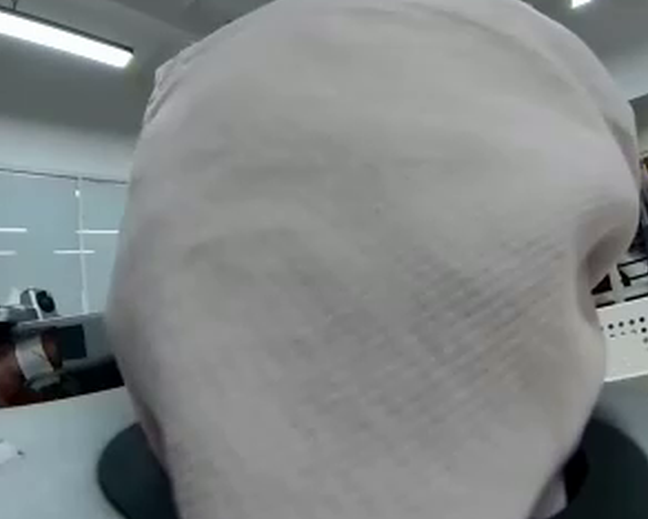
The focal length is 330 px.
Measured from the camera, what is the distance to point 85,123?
280.0 cm

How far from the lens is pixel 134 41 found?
258.5cm

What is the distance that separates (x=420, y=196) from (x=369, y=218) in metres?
0.01

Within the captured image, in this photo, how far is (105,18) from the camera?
7.339ft

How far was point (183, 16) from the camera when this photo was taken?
8.103ft

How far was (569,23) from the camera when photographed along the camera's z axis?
100.63 inches

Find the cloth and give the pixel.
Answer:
[376, 324]

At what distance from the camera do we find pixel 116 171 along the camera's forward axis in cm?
299.7

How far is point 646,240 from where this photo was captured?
230.9 centimetres

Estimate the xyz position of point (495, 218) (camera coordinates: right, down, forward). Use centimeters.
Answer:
(3.2, -0.7, 5.7)

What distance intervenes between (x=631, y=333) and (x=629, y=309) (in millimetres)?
39

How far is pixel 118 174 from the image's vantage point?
300.6 centimetres

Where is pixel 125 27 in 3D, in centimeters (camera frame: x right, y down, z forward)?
(-188.9, -196.3, 239.2)
